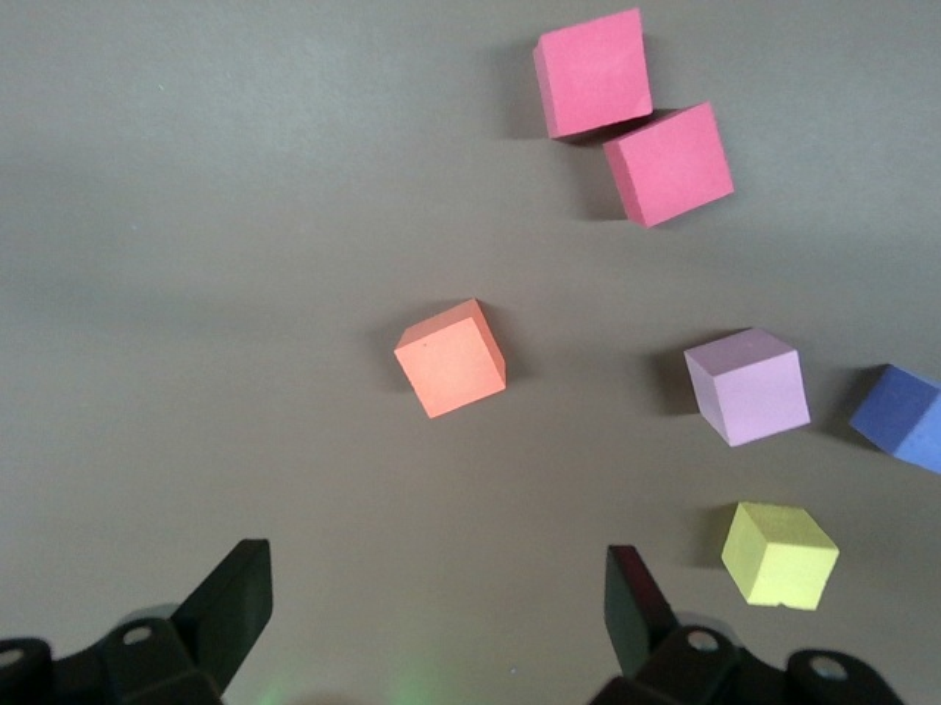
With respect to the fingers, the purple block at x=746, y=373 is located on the right.
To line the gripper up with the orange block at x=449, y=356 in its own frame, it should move 0.9 cm left and 4.3 cm up.
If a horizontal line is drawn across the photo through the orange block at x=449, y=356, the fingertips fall below it.
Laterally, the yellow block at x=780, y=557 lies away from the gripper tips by 25.8 cm right.
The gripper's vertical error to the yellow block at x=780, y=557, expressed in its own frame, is 12.5 cm down.
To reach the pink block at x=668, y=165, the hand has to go right.
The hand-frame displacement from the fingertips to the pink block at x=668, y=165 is 13.3 cm right, 16.8 cm up and 21.3 cm forward.
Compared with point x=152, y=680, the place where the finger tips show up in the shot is higher.
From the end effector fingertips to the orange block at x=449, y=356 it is 25.2 cm.
